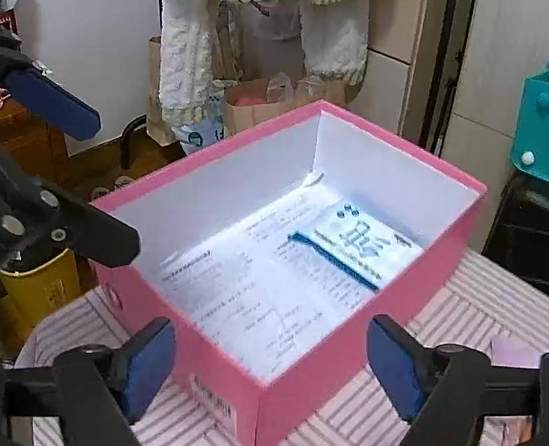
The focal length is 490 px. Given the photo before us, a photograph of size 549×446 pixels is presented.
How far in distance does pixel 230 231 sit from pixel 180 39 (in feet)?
2.126

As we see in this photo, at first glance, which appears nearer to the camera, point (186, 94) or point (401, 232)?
point (401, 232)

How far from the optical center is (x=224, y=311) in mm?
435

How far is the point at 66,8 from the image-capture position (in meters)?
1.311

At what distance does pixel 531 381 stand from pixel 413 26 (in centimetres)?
127.5

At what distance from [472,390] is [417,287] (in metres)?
0.330

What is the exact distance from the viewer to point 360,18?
1.226 metres

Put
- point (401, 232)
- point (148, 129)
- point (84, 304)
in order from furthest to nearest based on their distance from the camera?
point (148, 129)
point (401, 232)
point (84, 304)

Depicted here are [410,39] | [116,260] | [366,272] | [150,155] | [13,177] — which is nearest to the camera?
[13,177]

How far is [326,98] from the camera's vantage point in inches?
49.26

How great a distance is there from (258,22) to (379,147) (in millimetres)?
1125

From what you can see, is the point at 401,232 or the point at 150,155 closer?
the point at 401,232

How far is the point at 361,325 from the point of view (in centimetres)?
32.7

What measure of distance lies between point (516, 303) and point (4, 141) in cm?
108.1

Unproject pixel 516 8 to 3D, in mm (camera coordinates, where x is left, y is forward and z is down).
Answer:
(-515, 893, -452)

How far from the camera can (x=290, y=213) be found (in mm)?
546

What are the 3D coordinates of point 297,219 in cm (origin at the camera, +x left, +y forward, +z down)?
(-2.5, 53.8, -0.4)

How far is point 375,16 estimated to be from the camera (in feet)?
4.101

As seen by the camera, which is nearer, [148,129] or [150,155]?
[148,129]

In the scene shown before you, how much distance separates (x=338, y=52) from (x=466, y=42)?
37.2 centimetres

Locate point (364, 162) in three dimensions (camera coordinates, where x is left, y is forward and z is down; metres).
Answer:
(-0.095, 0.517, -0.064)

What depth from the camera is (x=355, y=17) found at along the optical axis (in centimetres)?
122.0

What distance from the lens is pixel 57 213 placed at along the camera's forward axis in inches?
5.97
